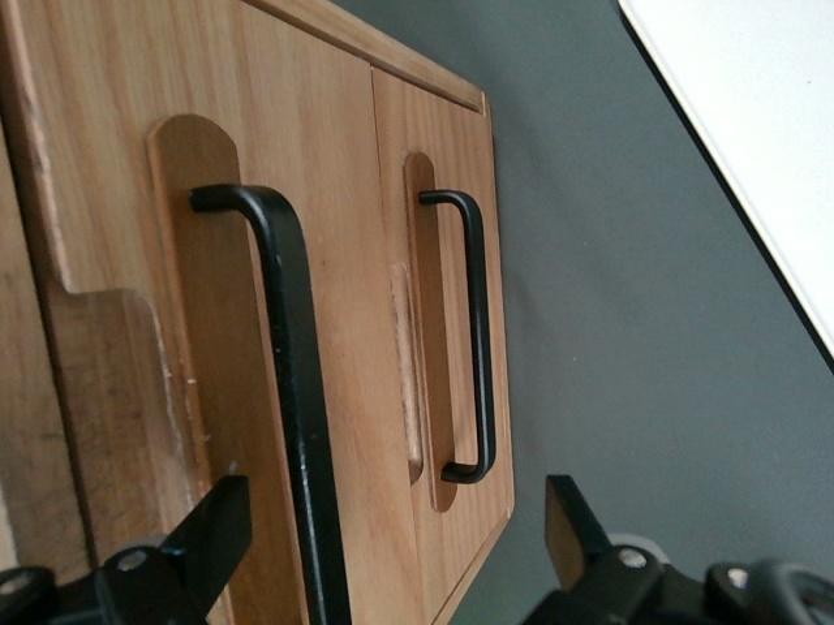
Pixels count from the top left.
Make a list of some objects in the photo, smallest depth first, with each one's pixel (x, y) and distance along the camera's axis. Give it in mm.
wooden cabinet: [158, 336], 139 mm
white board: [753, 80], 301 mm

